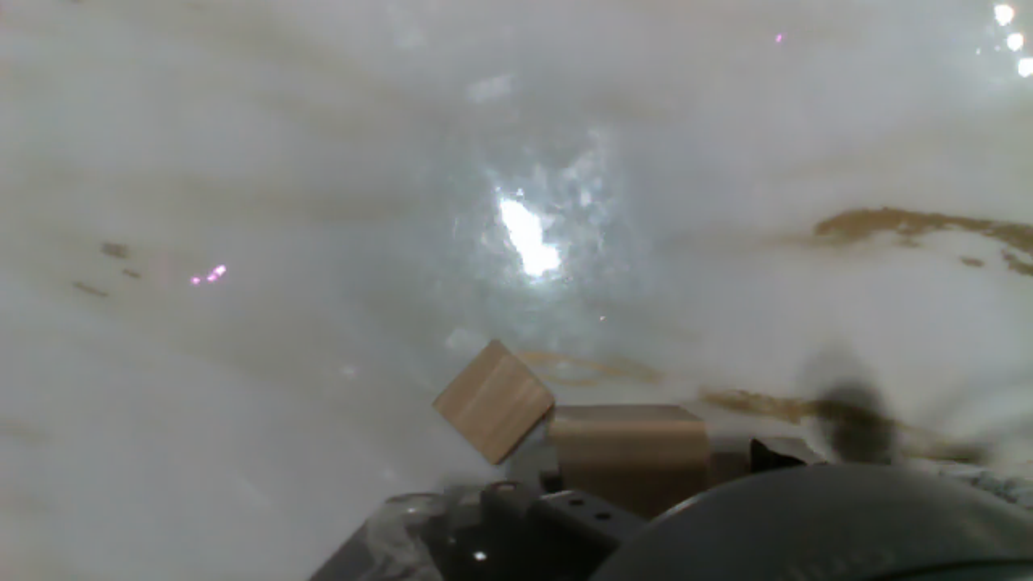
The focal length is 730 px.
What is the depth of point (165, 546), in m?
0.265
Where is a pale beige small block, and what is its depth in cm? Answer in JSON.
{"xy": [496, 401], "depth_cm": 24.0}
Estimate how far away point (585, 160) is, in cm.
27.1
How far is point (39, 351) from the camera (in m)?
0.268
